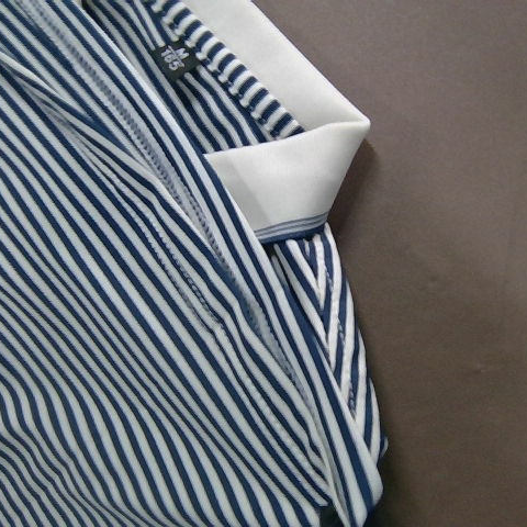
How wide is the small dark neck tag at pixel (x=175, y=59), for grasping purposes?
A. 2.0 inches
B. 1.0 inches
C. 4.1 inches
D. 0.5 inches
D
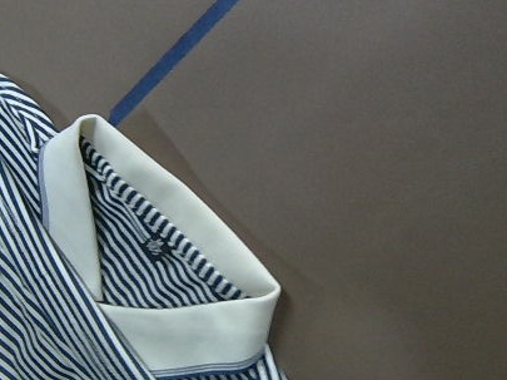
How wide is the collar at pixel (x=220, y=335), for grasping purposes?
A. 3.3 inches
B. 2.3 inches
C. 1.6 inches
A
